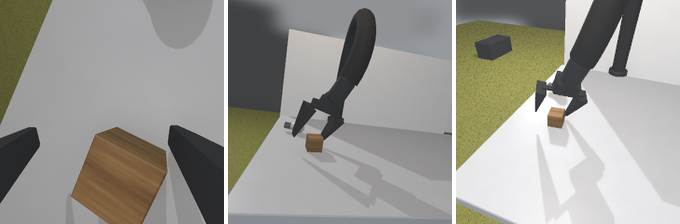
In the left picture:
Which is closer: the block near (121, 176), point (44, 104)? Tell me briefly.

It looks like the block near (121, 176) is nearer.

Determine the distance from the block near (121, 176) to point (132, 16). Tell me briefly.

Estimated: 12.5 centimeters.

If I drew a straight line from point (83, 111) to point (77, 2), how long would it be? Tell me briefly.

Just about 10.6 centimeters.

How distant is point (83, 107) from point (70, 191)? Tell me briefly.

~8.5 centimeters

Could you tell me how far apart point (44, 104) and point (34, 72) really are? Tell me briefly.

About 3.7 centimeters apart.

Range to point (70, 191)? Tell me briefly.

Looks like 14.3 centimeters.

